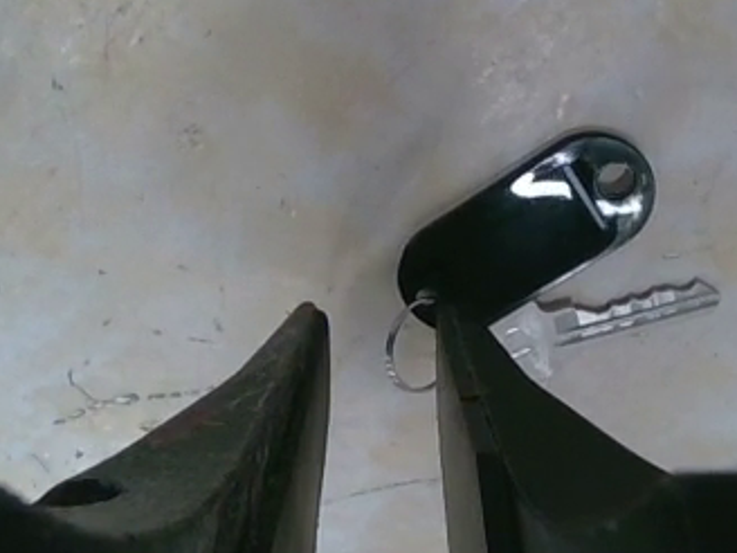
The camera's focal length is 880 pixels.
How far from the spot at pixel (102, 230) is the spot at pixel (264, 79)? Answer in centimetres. 4.0 cm or so.
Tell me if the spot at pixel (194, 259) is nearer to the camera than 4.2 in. nope
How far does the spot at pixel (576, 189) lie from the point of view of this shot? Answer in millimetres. Its depth is about 152 mm.
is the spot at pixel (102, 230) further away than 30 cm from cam nope
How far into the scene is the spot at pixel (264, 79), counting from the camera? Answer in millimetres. I'd say 142 mm.
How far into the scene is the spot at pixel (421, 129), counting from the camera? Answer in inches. About 5.8 in from the camera.
